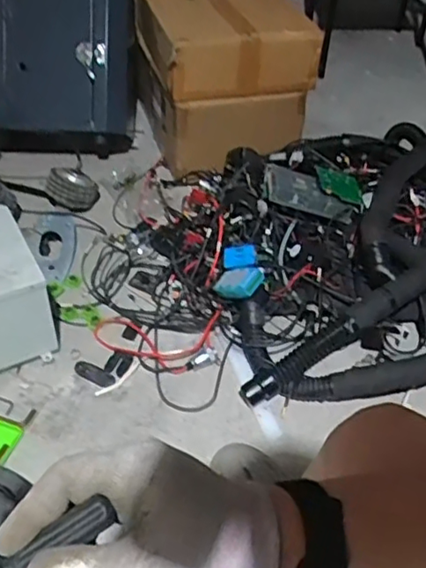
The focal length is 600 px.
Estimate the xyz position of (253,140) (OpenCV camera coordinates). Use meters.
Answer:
(0.104, -0.366, 1.527)

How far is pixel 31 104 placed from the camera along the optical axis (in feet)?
4.96

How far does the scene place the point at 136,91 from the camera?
1.76 meters

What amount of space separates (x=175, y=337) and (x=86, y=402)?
224 millimetres

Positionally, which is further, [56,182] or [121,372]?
[56,182]

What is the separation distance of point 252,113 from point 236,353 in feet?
2.08

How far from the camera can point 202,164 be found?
1580mm

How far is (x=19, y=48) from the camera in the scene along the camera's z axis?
1.46 metres

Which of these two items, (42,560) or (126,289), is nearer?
(42,560)

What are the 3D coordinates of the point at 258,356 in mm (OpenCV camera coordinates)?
(84, 134, 1131)

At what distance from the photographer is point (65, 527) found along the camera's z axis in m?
0.30

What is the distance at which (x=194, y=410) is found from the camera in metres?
1.12

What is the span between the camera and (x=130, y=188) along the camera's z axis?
156.7 centimetres

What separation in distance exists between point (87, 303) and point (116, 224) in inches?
9.89

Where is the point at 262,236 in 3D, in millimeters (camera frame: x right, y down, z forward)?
(108, -103, 1305)

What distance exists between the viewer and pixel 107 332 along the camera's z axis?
1216mm

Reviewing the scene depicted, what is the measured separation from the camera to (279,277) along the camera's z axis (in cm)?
125.9

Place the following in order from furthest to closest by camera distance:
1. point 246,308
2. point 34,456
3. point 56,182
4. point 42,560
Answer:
point 56,182, point 246,308, point 34,456, point 42,560

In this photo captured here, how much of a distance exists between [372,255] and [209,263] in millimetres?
339

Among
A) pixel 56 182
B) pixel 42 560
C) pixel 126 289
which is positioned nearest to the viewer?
pixel 42 560

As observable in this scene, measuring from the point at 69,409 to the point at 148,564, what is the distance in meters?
0.84

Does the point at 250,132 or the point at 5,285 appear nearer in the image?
the point at 5,285

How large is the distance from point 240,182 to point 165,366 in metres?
0.48
